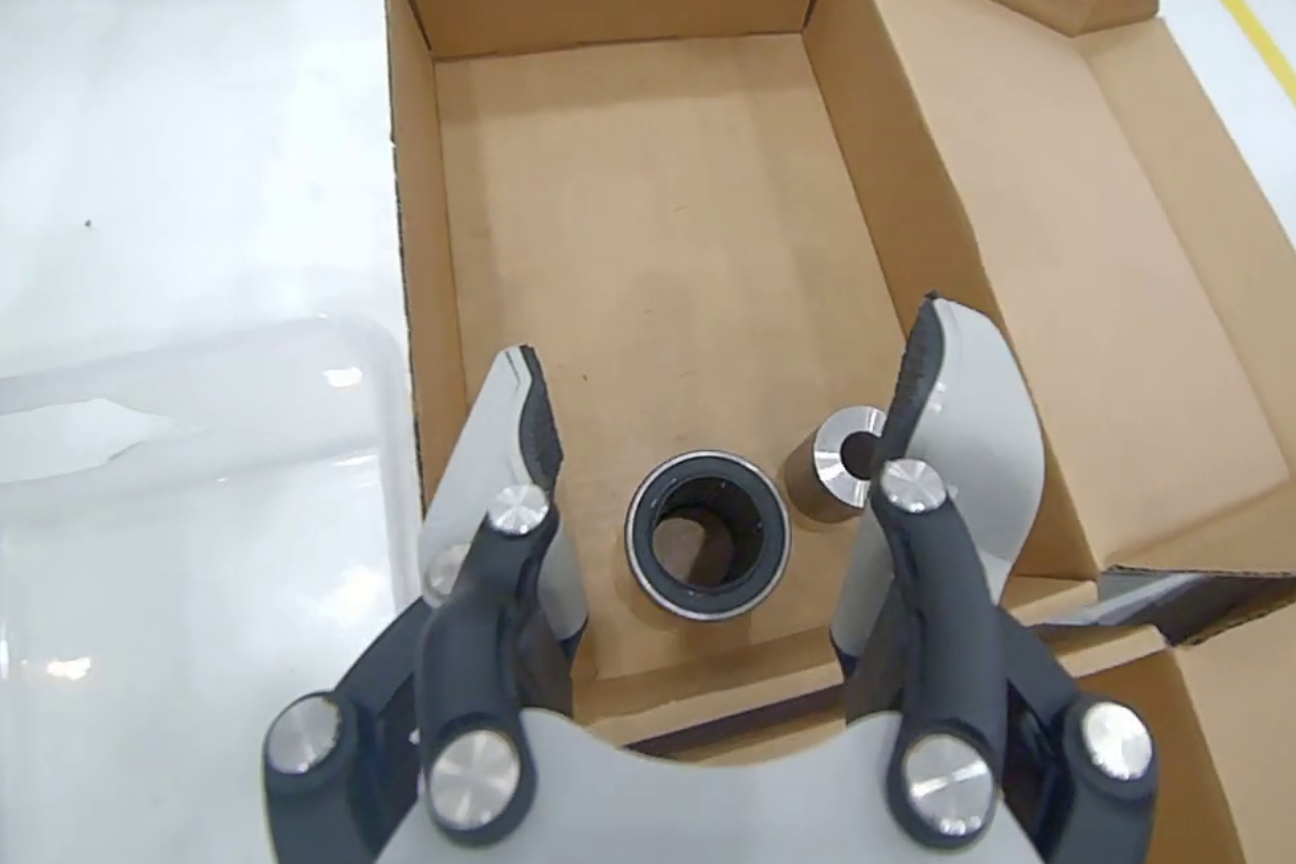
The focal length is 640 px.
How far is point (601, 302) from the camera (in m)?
0.29
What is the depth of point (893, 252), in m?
0.31
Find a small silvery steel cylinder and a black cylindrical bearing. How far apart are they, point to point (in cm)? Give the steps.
Small silvery steel cylinder: at (829, 471), depth ≈ 22.8 cm
Black cylindrical bearing: at (717, 490), depth ≈ 21.7 cm
Difference across the image ≈ 4.0 cm
Depth difference = 22.8 - 21.7 = 1.1 cm
Straight-line distance = √(difference across the image² + depth difference²) = √(4.0² + 1.1²) = 4.1 cm
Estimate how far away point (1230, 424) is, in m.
0.31
